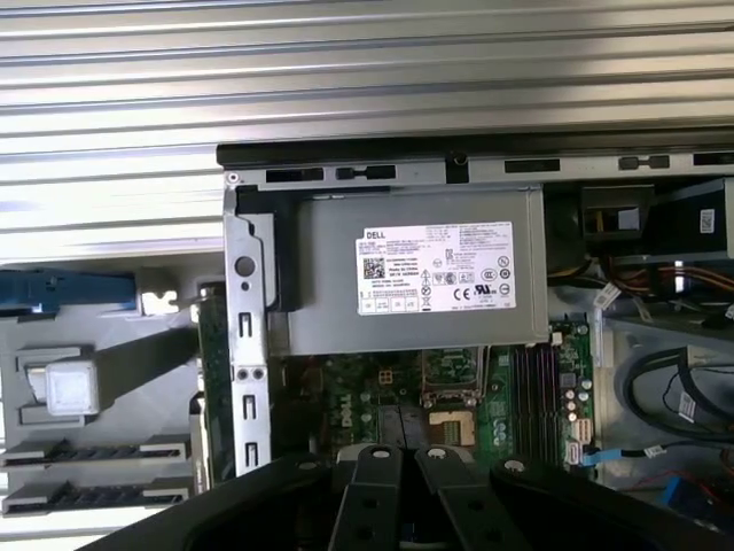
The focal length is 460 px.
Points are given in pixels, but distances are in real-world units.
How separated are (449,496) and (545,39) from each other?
0.40 meters

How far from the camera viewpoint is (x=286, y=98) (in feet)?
1.23

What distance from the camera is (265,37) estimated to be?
37.4 cm

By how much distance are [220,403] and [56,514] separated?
20.4 centimetres

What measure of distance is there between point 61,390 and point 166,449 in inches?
5.54

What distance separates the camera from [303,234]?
8.74 inches

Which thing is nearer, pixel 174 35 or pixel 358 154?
pixel 358 154

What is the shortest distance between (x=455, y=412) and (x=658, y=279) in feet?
0.62

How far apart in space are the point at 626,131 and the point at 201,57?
32.8 centimetres

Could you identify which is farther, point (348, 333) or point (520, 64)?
point (520, 64)

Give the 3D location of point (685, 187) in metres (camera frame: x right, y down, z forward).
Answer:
(0.178, -0.052, 0.252)

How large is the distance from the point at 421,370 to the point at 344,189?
0.20 metres

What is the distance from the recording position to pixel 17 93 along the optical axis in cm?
37.4

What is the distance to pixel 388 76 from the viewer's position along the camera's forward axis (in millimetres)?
375

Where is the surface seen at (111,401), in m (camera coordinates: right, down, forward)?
(-0.142, 0.067, 0.250)

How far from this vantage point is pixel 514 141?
213 millimetres

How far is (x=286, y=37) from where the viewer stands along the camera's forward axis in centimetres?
37.4

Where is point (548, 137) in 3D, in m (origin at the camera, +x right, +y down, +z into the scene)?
(0.086, -0.068, 0.214)

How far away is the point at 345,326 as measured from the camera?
22.3cm

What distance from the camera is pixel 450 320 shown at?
0.22 m
